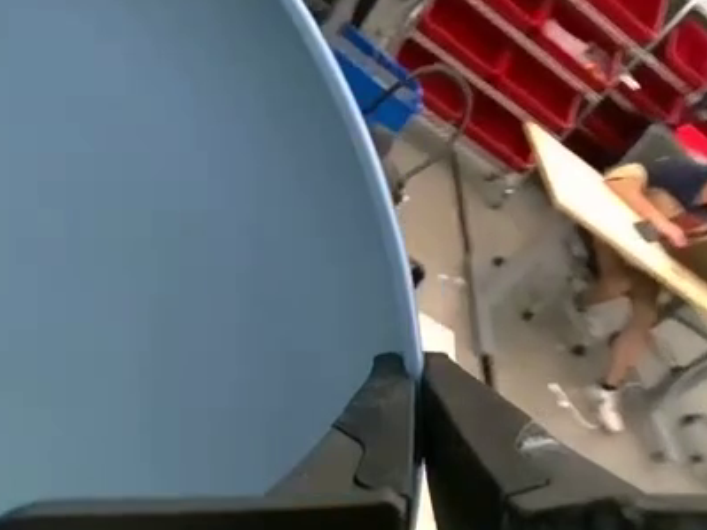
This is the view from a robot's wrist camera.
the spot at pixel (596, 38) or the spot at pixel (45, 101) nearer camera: The spot at pixel (45, 101)
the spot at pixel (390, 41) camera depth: 10.8 feet
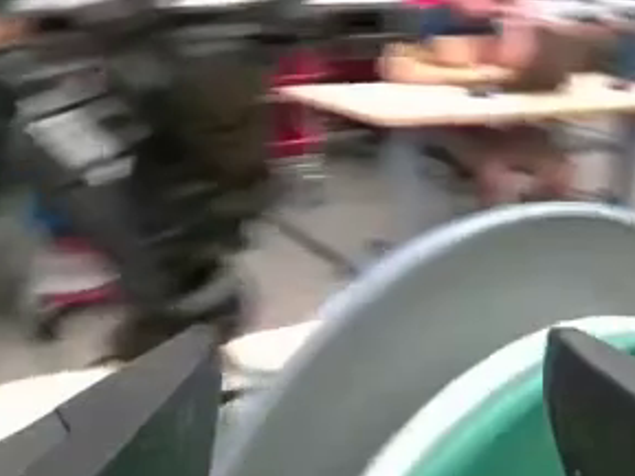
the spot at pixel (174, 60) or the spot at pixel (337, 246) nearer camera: The spot at pixel (174, 60)
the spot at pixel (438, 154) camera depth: 9.0 feet
